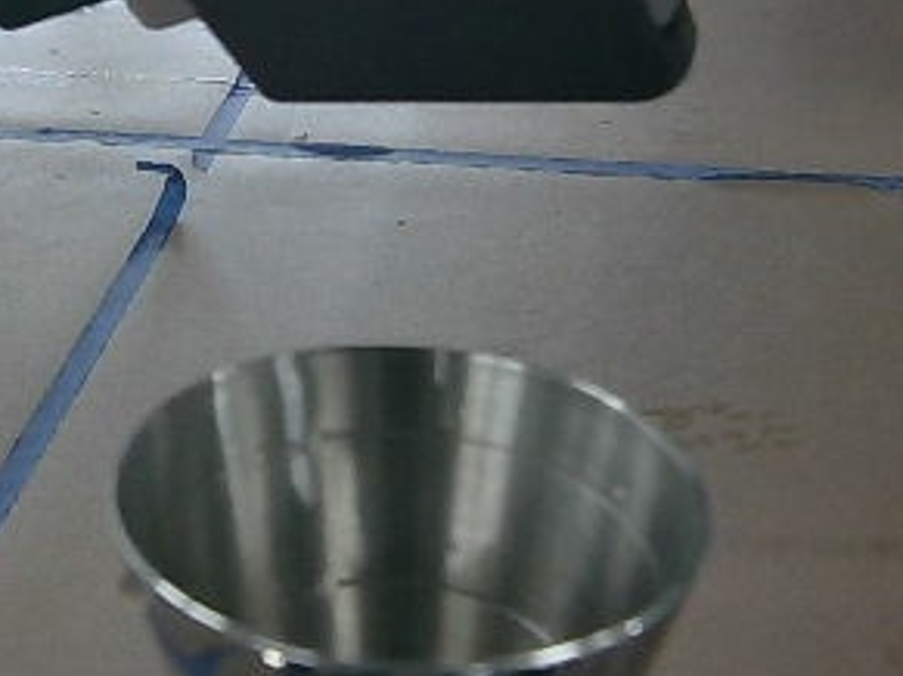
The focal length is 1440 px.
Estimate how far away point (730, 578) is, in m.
0.368
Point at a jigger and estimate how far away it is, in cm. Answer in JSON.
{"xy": [411, 559], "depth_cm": 19.5}
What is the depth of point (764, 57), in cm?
62.3
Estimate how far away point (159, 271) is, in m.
0.513
